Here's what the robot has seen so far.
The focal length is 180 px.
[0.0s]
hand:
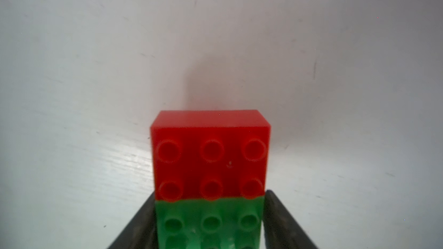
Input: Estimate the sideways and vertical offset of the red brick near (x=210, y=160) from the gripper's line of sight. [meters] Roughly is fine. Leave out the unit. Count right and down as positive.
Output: [+0.00, -0.04]
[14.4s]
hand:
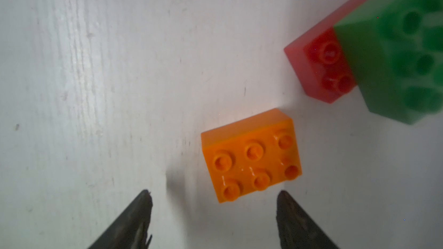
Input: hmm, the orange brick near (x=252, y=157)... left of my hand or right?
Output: right
